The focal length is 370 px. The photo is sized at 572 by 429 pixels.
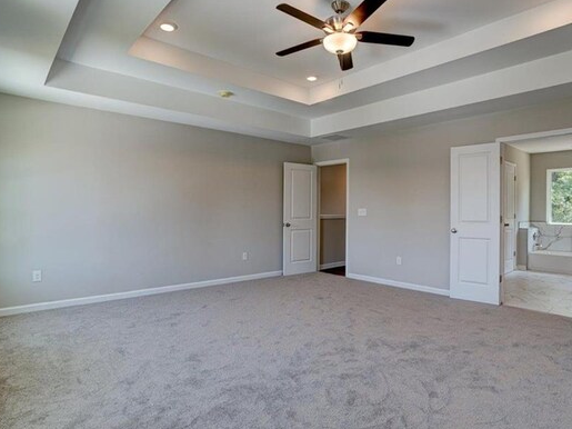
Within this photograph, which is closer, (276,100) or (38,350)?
(38,350)

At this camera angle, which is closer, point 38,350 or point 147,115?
point 38,350

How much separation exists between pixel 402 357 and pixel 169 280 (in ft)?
11.6

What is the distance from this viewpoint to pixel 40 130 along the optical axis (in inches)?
171

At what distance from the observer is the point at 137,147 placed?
504 centimetres

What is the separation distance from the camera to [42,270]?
439cm

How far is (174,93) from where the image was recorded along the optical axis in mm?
4672

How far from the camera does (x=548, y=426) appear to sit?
2052mm

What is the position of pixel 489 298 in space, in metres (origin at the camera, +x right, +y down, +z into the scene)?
(2.59, 1.07, 4.65)

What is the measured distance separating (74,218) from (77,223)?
2.8 inches

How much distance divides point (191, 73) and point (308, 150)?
3335mm

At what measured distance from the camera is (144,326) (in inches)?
150

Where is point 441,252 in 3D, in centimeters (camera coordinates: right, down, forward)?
(222, 54, 522)

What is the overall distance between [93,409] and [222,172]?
4092 mm

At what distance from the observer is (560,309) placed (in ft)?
14.6

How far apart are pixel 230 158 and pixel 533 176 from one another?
22.0ft

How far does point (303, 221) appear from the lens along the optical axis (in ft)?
22.5

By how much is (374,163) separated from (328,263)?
2.47m

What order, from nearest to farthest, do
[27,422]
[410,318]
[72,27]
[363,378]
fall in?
[27,422] < [363,378] < [72,27] < [410,318]

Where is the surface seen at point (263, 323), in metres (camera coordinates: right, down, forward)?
(-0.23, 1.14, 3.88)

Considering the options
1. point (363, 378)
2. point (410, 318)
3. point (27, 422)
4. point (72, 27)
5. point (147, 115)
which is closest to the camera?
point (27, 422)

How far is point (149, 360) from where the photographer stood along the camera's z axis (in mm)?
2967
